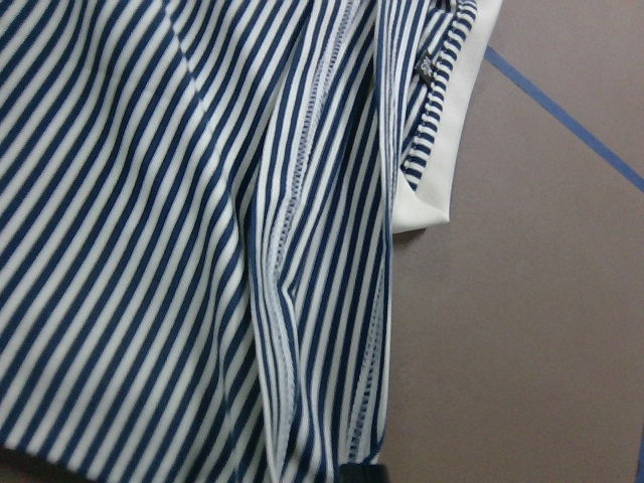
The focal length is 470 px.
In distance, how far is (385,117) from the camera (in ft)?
0.704

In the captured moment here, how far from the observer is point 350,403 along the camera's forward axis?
18.4 cm

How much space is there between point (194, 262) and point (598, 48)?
1.052ft

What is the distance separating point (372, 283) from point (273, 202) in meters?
0.053

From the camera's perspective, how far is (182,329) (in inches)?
6.81

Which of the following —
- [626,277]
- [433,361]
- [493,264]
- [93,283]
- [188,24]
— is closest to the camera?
[93,283]

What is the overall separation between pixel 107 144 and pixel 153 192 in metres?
0.025

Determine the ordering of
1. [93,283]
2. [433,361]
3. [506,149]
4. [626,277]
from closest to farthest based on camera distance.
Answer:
[93,283] < [433,361] < [506,149] < [626,277]

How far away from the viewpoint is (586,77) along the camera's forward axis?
1.032 ft

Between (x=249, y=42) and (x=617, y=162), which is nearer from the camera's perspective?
(x=249, y=42)

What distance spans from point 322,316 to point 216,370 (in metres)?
0.046

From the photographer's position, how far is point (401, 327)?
0.708ft

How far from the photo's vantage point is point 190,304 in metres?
0.176

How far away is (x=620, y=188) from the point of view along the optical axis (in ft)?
1.006

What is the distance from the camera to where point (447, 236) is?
0.237 m

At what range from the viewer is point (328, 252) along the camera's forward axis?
19.7cm

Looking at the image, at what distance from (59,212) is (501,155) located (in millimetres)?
223

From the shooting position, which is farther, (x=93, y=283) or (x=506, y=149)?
(x=506, y=149)

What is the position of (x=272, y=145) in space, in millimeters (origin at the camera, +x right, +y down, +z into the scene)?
(-21, -40, 194)

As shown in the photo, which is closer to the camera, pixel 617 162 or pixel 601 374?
pixel 601 374

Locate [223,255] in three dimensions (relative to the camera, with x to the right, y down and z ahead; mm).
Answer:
(-38, 6, 176)

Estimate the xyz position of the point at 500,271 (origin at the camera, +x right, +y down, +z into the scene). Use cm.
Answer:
(9.5, 1.7, 24.8)

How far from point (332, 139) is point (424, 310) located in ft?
0.300
